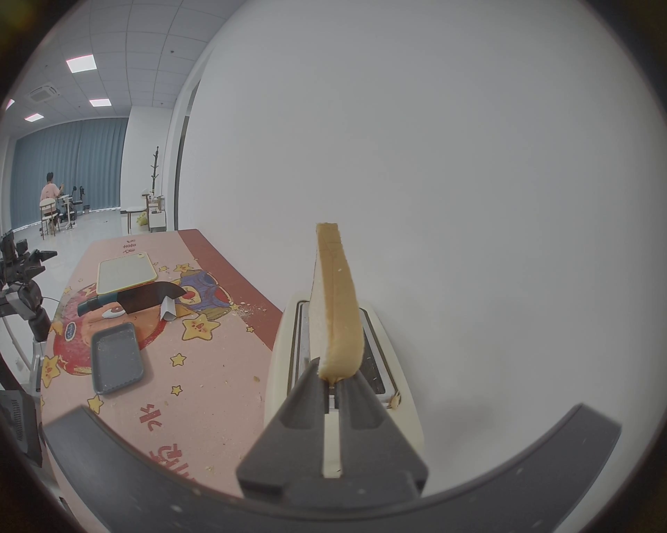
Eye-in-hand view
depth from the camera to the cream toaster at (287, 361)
Somewhere near 15.1 cm.
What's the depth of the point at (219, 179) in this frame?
58.0 cm.
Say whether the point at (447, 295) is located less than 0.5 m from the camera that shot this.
Yep
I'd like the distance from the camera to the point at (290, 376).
The camera is 13.6 cm from the point at (290, 376).
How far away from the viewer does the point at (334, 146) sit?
The depth is 27.3 cm.
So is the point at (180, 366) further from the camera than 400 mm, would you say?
Nope
